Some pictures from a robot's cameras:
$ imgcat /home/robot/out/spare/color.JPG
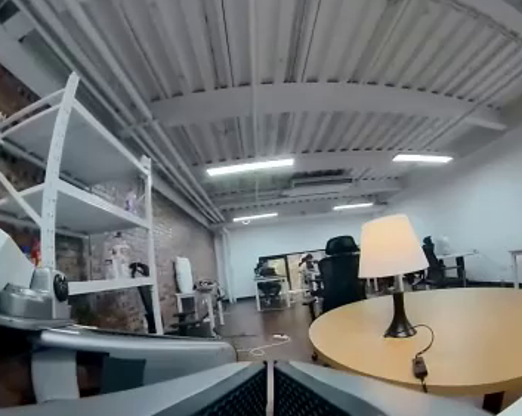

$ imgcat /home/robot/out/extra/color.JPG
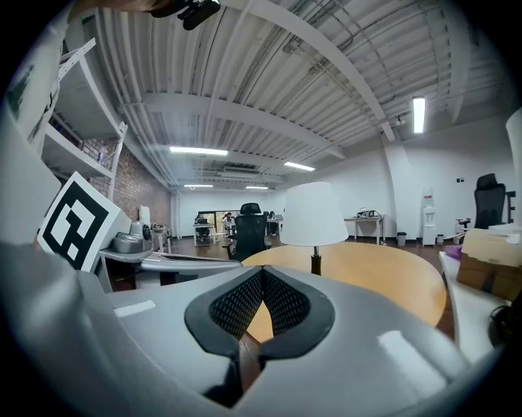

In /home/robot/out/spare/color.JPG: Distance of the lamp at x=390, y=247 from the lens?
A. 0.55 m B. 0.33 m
A
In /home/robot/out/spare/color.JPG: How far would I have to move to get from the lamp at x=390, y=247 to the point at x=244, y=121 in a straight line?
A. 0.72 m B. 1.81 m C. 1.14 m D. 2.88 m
D
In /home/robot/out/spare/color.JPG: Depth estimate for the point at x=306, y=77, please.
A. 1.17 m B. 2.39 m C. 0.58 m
B
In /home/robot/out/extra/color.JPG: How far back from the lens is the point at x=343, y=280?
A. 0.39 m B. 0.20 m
A
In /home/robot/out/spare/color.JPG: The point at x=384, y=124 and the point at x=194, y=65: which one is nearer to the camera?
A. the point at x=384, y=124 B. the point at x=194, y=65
B
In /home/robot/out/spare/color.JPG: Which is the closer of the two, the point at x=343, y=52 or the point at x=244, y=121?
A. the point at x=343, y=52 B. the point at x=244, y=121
A
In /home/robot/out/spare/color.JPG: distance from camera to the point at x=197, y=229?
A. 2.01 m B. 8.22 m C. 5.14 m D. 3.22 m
C
